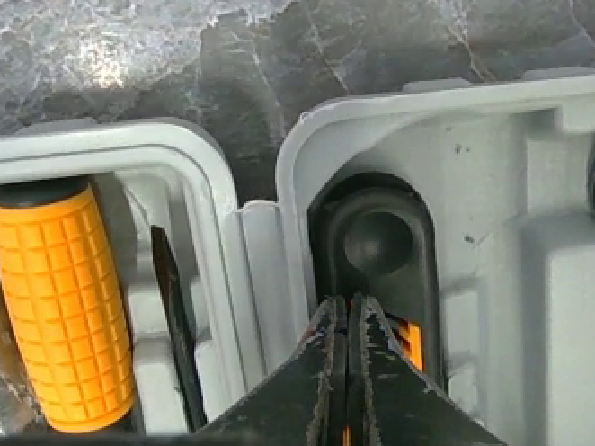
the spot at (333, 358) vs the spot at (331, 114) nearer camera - The spot at (333, 358).
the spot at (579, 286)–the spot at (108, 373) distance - 10.5 cm.
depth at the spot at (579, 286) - 15.3 cm.
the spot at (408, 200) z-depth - 14.6 cm.
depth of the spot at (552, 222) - 15.7 cm.
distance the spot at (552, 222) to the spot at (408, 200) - 3.7 cm.
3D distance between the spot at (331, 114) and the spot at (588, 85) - 5.2 cm.
